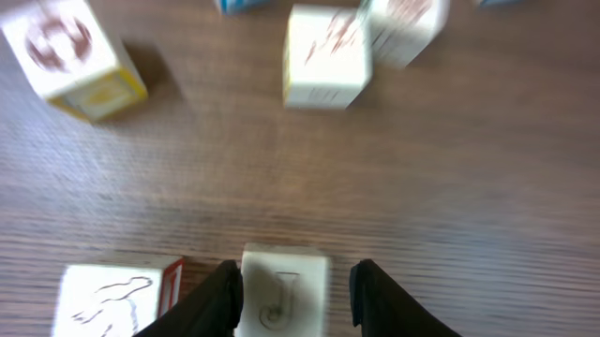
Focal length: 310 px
<question>Suppose a bug flipped the camera feed horizontally. Would the red-edged cube located at (108, 301) then show up to the right or left of the J-marked cube located at (282, 292)?</question>
<answer>Right.</answer>
<question>In a 1x2 grid whose cells are indexed by increasing x, which cell contains the red-edged cube located at (108, 301), column 1 or column 0?</question>
<answer>Column 0.</answer>
